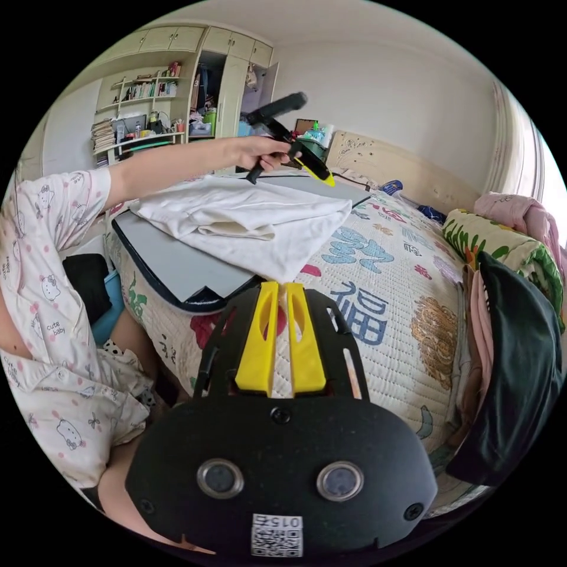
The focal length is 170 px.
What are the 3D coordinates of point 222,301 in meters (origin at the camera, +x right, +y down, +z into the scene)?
(-0.082, 0.021, 0.217)

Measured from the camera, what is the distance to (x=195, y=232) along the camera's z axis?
0.316 meters

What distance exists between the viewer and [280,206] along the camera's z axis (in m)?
0.434

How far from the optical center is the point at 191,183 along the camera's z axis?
1.966 feet

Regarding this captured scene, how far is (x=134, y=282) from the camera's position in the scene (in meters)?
0.304

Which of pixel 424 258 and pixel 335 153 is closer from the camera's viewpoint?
pixel 424 258

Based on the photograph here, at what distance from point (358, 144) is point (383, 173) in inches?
26.56

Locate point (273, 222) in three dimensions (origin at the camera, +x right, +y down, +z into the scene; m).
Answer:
(-0.021, -0.140, 0.353)

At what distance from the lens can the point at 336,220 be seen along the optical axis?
0.491 m

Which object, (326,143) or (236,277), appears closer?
(236,277)

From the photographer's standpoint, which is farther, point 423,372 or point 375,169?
point 375,169

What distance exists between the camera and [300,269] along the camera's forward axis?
0.299 m

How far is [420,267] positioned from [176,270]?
0.641m

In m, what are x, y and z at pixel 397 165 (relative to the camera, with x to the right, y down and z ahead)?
(1.812, -1.917, 1.852)

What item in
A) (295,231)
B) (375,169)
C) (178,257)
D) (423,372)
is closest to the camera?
(423,372)

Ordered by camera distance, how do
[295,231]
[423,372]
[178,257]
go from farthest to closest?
1. [295,231]
2. [178,257]
3. [423,372]

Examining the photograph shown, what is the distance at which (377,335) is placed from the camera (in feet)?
0.759

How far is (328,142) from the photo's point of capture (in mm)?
2267

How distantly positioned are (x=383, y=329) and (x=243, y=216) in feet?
1.055

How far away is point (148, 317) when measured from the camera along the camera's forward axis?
286 mm

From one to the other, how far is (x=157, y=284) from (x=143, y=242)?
5.99 inches

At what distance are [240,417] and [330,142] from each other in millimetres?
3567

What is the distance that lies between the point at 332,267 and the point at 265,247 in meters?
0.148
